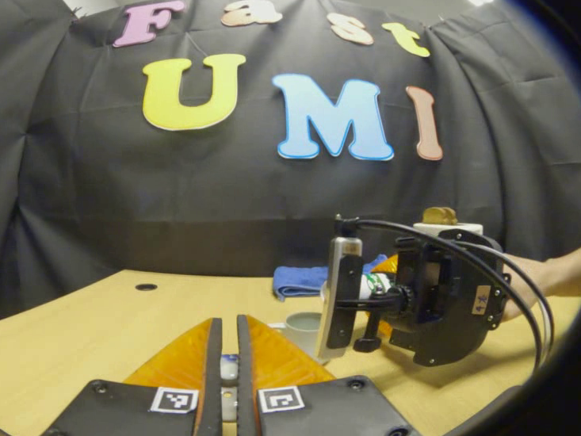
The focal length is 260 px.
In this image, the depth of the folded blue cloth at [302, 281] is roughly 61.3 cm.
The point at [99, 198] has a depth from the camera of 59.3 cm.
distance from the folded blue cloth at [302, 281] to the point at [159, 183] is roughly 49.6 cm
The point at [74, 136] and the point at [13, 181] are 28.8 cm apart.
The direct distance between the point at [125, 260] and the point at [247, 86] works out to 74.7 cm.
The real-world distance between the point at [328, 230] and the point at [99, 198] is approximately 70.2 cm.
The range from the camera to the point at [13, 181] is 42.6 cm.
The estimated depth of the point at [74, 136] from the camera is 54.2 cm.
